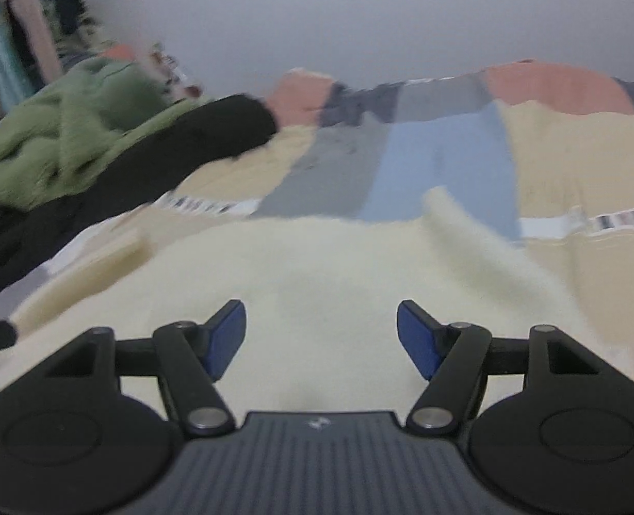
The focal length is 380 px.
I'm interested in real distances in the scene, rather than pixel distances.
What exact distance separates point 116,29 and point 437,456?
96.34 inches

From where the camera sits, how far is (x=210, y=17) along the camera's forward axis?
157.1 centimetres

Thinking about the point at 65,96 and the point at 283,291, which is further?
the point at 65,96

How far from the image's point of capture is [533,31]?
3.946ft

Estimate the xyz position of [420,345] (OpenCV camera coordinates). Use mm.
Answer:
(32, 27, 113)

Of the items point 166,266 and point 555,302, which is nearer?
point 555,302

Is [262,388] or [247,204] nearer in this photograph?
[262,388]

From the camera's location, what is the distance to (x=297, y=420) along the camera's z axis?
59 mm

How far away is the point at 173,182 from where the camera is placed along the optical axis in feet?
1.862

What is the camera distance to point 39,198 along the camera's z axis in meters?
0.518

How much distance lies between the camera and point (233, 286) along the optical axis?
0.929 feet

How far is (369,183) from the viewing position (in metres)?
0.438

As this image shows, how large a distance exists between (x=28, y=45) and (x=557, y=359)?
6.356ft

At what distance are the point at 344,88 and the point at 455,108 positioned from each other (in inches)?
10.99

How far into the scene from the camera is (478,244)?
0.827 ft

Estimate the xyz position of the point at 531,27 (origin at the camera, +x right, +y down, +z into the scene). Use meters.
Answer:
(0.902, -0.930, 1.194)

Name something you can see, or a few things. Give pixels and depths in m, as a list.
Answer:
- large cream fleece garment (315,268): 0.280 m
- patchwork bedspread (594,165): 0.338 m

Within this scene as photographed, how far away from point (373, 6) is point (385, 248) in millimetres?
1511
